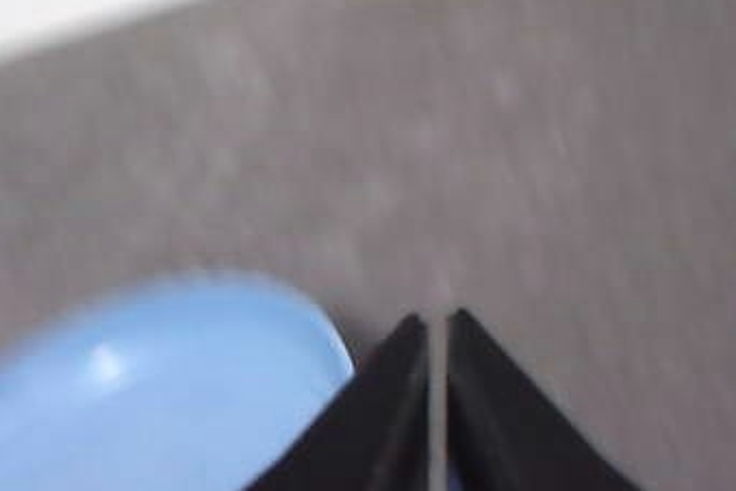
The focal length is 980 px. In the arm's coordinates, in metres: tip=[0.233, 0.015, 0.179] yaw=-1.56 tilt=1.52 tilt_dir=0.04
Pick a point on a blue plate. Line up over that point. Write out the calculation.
Blue plate: pixel (92, 461)
Spot straight below the gripper: below the image
Gap right in the image ~ -0.185 m
Gap up in the image ~ 0.172 m
Image right, in the arm's axes = (cos(yaw), sin(yaw)) = (cos(-1.56), sin(-1.56)) = (0.011, -1.000)
Image up, in the arm's axes = (-sin(yaw), cos(yaw)) = (1.000, 0.011)
Move = gap right * image right + gap up * image up = -0.185 * (0.011, -1.000) + 0.172 * (1.000, 0.011) = (0.170, 0.187) m
Target = tip + move = (0.233, 0.015) + (0.170, 0.187) = (0.403, 0.202) m
Distance to move = sqrt(0.170**2 + 0.187**2) = 0.253 m
Lined up before the move (within 0.02 m)? 0.253 >= 0.02, so no
